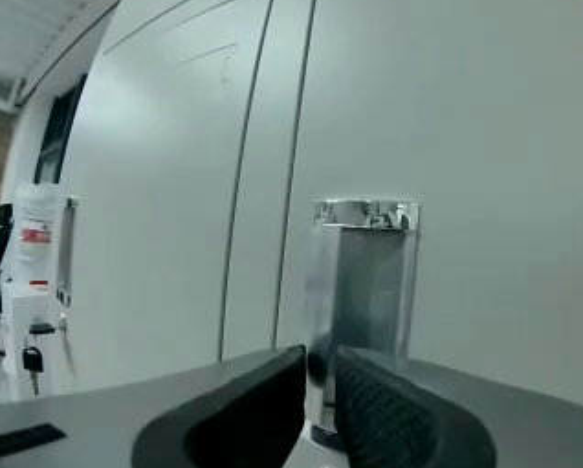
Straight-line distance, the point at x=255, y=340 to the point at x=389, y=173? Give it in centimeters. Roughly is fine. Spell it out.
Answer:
Nine centimetres.
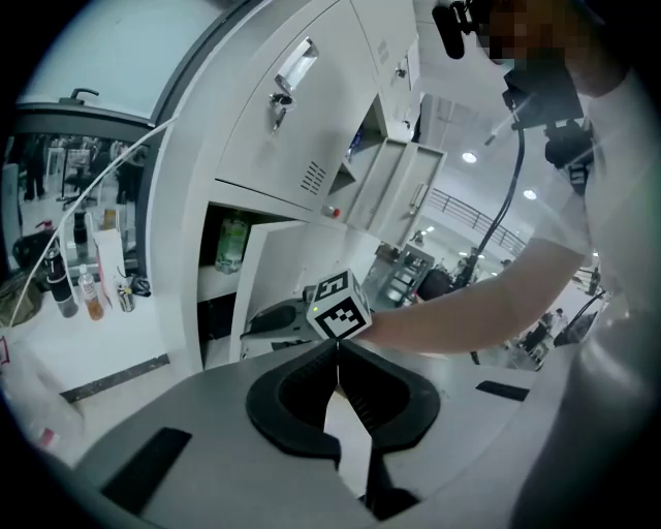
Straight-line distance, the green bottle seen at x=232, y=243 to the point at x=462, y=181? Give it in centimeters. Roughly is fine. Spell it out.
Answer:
Seven hundred fourteen centimetres.
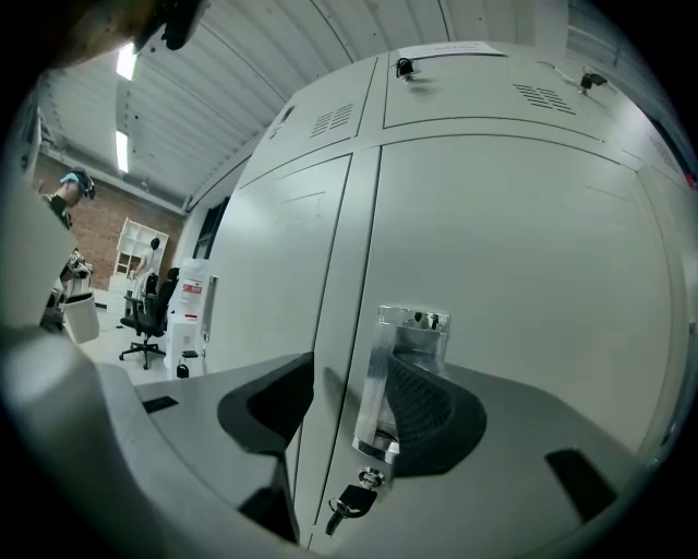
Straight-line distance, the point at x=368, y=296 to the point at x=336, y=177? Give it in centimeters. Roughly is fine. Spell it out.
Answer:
Twelve centimetres.
